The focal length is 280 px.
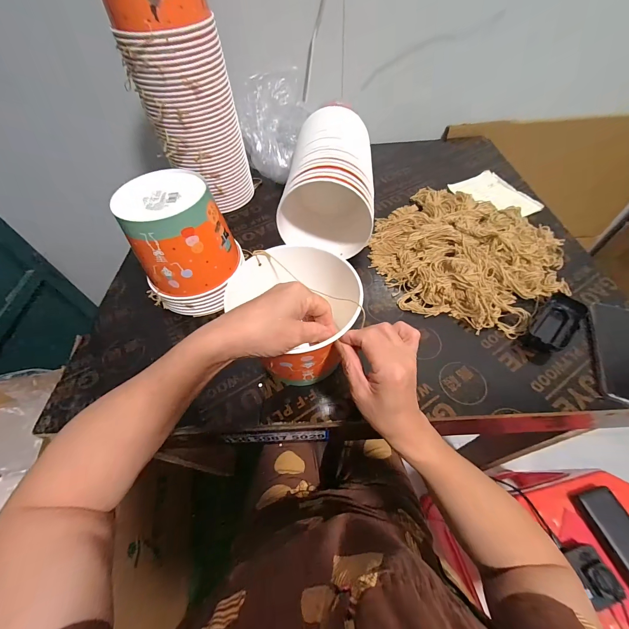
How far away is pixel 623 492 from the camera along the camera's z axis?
1.919 feet

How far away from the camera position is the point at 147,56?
445 mm

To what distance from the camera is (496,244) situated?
50.2 cm

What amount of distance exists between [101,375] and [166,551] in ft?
1.823

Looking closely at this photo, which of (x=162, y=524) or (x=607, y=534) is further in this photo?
(x=162, y=524)

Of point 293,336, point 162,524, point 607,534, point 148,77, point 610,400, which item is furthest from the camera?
point 162,524

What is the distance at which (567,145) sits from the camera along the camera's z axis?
566mm

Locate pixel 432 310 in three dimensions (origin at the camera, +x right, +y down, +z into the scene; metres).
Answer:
(0.195, -0.007, 0.467)

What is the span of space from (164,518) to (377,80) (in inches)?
53.84

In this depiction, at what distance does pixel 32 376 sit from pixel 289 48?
2.947ft

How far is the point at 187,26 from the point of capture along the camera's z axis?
1.454 feet

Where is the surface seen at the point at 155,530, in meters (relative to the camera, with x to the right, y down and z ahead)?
(-0.389, 0.530, 0.693)

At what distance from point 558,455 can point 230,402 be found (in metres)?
1.398

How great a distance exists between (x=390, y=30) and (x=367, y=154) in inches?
22.27

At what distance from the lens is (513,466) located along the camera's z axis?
1.237 metres

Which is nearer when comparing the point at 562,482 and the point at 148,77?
the point at 148,77

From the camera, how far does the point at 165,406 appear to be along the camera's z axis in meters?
0.240

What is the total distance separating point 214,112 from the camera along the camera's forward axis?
0.544 meters

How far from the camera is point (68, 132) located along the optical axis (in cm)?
88.4

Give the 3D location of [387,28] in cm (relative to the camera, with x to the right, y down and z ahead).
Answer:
(21.6, -85.0, 83.9)

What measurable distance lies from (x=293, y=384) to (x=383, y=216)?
1.407 feet

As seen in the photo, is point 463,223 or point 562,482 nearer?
point 463,223

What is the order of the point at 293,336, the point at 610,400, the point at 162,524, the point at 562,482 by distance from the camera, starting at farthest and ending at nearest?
1. the point at 162,524
2. the point at 562,482
3. the point at 610,400
4. the point at 293,336
